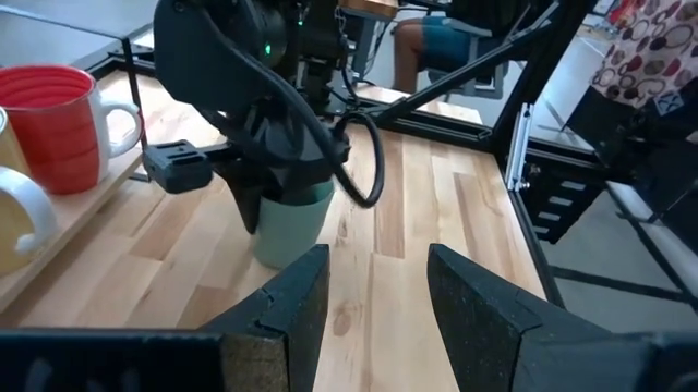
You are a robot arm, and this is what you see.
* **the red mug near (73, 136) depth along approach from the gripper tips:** 21 centimeters
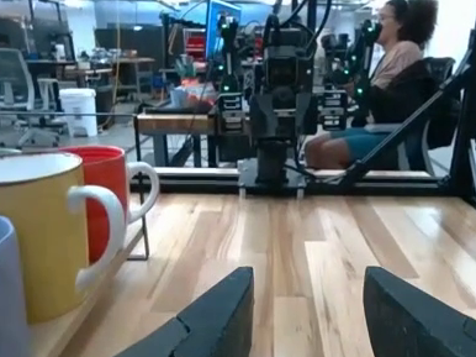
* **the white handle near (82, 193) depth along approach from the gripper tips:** 19 centimeters
